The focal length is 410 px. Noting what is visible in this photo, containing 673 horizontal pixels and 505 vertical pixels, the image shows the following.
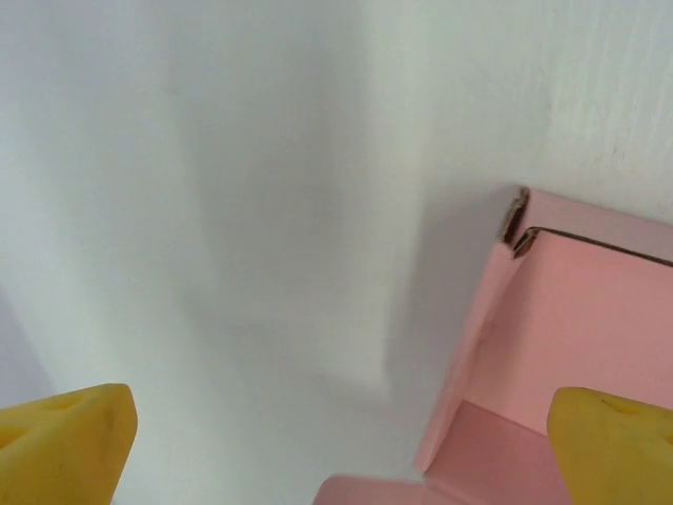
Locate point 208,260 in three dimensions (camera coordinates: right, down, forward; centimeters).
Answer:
(-6.6, 0.4, 22.1)

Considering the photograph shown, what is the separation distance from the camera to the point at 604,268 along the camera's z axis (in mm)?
131

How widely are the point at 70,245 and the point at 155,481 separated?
0.930ft

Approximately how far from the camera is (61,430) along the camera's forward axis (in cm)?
7.2

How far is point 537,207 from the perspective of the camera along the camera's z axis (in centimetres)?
11.9

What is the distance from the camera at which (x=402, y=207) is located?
15.4 cm

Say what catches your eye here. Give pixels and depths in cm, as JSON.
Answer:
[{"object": "paper box", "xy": [573, 337], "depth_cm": 14.7}]

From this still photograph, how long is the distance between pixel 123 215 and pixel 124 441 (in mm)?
176

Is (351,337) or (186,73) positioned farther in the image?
(351,337)

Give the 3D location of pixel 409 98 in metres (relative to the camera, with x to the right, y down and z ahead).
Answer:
(0.025, -0.051, 0.135)

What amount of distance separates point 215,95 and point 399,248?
99 mm

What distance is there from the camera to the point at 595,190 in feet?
0.40

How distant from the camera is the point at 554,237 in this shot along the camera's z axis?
134mm

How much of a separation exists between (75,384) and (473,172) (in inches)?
17.05

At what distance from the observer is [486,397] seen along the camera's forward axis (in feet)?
0.58

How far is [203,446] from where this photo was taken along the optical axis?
0.33m

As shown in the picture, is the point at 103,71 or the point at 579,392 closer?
the point at 579,392

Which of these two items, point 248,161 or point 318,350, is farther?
point 318,350
